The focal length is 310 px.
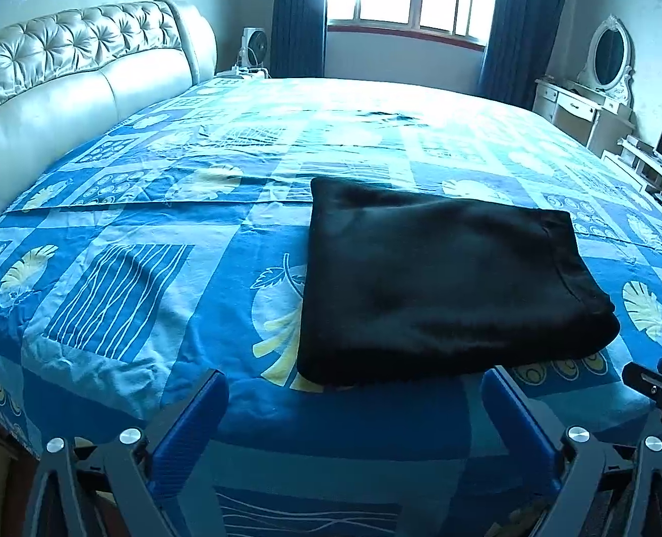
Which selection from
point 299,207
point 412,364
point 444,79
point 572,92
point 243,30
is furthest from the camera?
point 444,79

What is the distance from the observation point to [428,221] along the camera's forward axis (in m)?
0.274

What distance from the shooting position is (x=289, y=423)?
18.5 cm

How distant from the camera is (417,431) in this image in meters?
0.181

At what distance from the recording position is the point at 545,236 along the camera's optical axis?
0.879 feet

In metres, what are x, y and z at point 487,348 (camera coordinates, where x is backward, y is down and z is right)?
(-0.185, 0.053, 0.105)

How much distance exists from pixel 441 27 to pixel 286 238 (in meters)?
3.383

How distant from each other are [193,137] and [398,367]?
2.281 feet

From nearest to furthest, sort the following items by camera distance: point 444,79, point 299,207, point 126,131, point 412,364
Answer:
point 412,364 → point 299,207 → point 126,131 → point 444,79

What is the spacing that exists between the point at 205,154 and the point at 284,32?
268.6 cm

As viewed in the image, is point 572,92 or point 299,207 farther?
point 572,92

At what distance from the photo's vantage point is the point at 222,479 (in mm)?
171

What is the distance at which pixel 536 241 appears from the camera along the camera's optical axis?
26.2 cm

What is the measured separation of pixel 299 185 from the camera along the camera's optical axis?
435 mm

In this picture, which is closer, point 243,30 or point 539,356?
point 539,356

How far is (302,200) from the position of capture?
15.69 inches

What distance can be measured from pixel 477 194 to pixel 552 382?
0.324 meters

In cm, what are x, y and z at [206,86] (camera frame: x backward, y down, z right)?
(-124.5, -89.1, -62.3)

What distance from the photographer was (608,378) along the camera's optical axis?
0.627 feet

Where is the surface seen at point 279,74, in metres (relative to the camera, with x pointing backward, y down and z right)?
(-2.595, -1.906, -0.538)

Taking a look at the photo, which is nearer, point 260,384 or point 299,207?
point 260,384

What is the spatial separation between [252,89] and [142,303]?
3.950 ft

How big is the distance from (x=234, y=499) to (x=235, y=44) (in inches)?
115.80
